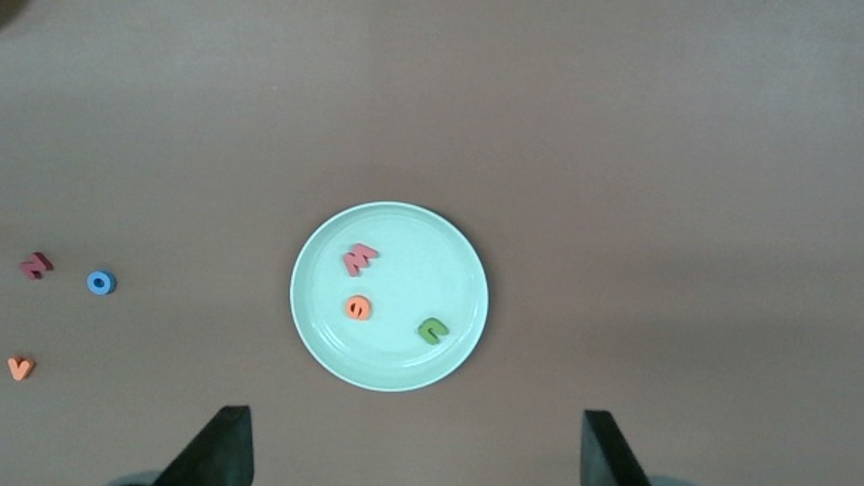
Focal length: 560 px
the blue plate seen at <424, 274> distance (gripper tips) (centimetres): 41.6
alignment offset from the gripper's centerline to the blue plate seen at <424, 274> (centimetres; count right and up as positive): -2.1, -4.6
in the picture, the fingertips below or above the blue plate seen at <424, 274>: below
